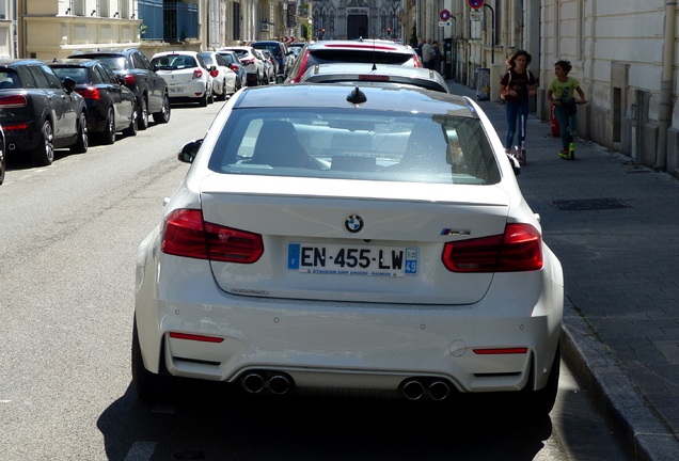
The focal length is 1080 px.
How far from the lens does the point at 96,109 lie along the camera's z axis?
1922 cm

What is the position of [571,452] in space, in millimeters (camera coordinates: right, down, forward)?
(1005, 963, 4676)

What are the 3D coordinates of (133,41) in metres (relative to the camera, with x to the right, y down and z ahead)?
(-7.95, -7.33, 41.78)

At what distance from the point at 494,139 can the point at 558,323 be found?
41.1 inches

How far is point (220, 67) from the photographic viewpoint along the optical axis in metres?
35.4

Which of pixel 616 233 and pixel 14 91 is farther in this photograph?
pixel 14 91

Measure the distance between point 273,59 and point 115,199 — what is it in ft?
148

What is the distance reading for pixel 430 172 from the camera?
4738 millimetres

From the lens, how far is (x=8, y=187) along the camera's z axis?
1380 centimetres

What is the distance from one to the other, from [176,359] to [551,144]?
1519 centimetres

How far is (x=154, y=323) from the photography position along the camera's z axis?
441cm

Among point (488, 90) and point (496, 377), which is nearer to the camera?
point (496, 377)

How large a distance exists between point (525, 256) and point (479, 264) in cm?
21

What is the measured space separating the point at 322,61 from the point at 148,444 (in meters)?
8.19

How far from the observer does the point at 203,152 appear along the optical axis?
4898mm

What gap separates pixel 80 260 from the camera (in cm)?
871

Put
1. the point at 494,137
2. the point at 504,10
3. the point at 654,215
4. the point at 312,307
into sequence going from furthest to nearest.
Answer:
the point at 504,10
the point at 654,215
the point at 494,137
the point at 312,307

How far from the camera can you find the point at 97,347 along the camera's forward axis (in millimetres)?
6102

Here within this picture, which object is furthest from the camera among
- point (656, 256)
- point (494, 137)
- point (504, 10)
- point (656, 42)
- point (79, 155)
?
point (504, 10)

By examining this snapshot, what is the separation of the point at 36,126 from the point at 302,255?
484 inches

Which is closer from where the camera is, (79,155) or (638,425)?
(638,425)

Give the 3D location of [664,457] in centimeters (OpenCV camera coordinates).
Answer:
(129, 90, 427)

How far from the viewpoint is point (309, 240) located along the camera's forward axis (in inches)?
168
